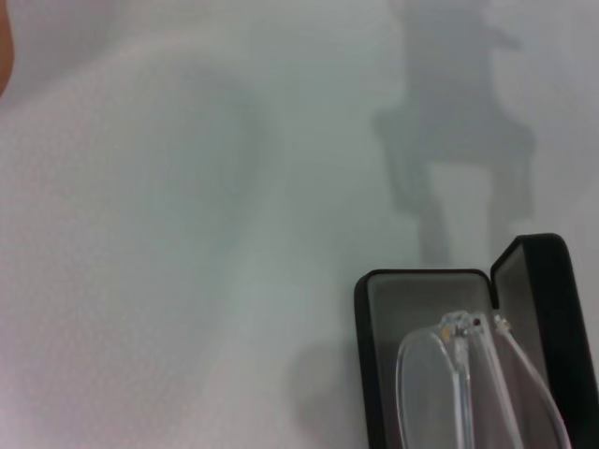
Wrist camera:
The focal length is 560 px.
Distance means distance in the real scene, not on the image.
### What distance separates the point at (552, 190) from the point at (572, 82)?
About 8.5 cm.

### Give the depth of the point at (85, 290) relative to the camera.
About 23.5 cm.

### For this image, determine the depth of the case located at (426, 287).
About 27.0 cm.

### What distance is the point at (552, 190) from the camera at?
About 33.0 cm.

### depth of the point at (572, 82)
About 36.7 cm.

